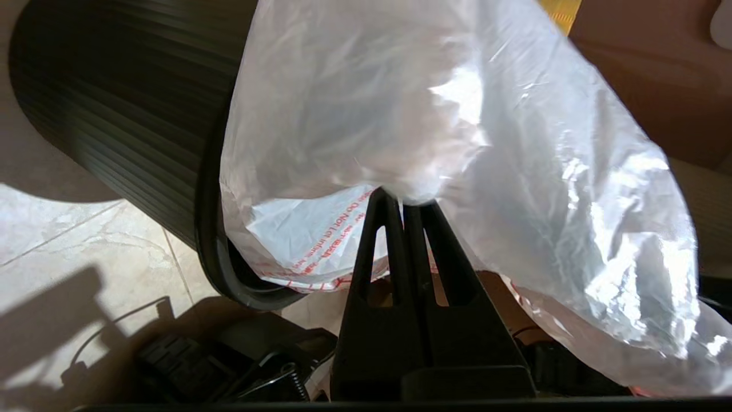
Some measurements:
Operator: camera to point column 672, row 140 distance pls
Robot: About 33.2 inches.
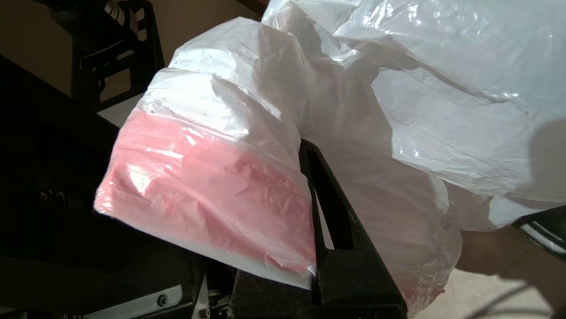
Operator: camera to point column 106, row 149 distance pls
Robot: About 12.3 inches.
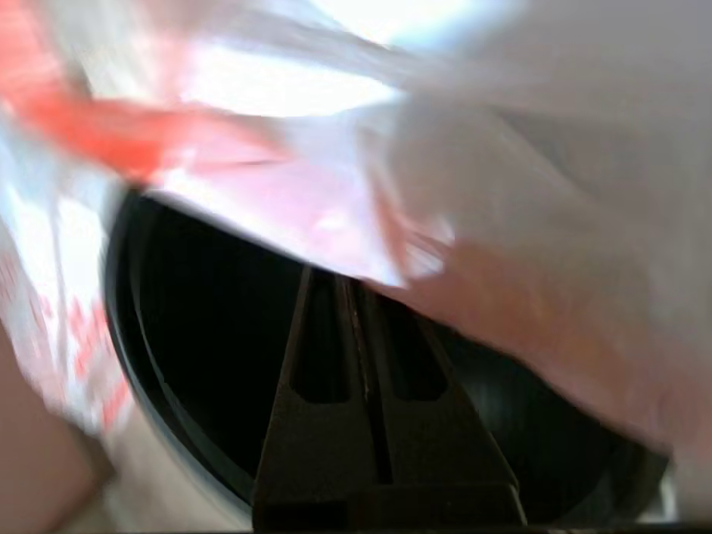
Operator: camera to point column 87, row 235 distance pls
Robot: About 20.5 inches.
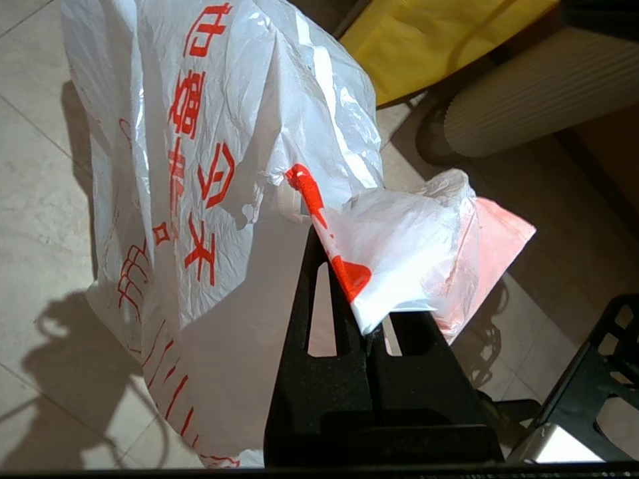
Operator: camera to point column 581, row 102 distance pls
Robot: About 26.6 inches.
